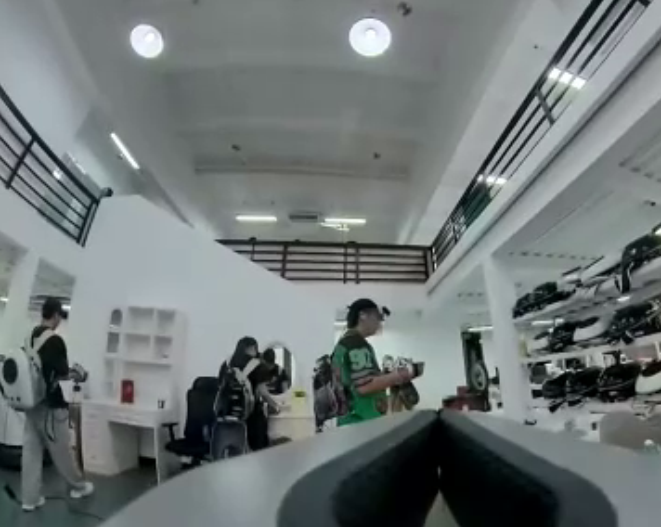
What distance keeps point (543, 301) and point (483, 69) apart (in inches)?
127.40

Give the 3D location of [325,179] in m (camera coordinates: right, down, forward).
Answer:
(-0.159, -1.960, 6.586)

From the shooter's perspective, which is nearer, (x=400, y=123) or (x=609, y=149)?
(x=609, y=149)

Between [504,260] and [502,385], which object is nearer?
[502,385]

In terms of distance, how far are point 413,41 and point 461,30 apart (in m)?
0.761

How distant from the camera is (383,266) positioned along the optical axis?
526.9cm

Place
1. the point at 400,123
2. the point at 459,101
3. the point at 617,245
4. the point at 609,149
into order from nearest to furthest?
the point at 609,149
the point at 617,245
the point at 459,101
the point at 400,123

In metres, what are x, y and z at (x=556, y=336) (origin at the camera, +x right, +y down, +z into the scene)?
(1.765, 0.606, 1.696)

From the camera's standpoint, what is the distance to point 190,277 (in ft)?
11.524

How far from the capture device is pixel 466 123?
3685mm

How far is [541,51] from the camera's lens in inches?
106.95

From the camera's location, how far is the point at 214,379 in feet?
10.196

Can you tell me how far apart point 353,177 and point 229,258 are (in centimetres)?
383.7

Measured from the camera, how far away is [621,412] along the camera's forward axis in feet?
2.574

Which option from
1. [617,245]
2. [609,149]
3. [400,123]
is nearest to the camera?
[609,149]

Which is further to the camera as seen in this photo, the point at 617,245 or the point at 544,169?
the point at 617,245

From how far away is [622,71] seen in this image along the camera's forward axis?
0.830 m

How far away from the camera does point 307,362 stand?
128.85 inches

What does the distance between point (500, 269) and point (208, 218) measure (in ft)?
24.852

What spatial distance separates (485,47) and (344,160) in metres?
3.706

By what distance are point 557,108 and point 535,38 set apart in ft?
7.261

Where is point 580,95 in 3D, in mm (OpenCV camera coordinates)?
(1533, -1190, 1194)

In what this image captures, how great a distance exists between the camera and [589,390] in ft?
4.328
